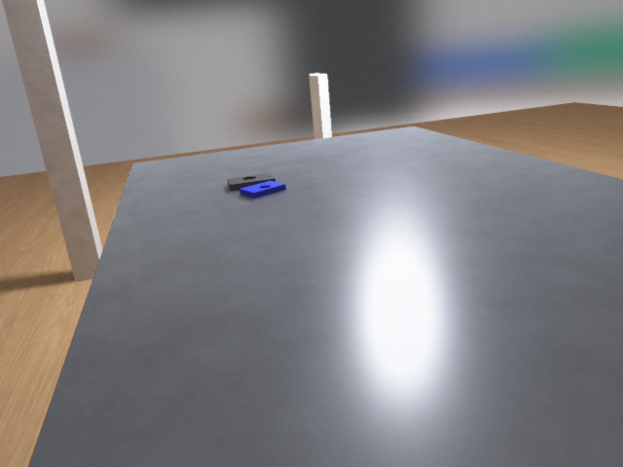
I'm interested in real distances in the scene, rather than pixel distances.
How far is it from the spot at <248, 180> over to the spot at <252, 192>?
8.8 centimetres

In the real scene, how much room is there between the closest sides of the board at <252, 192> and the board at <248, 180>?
0.6 centimetres

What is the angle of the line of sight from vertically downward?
71 degrees

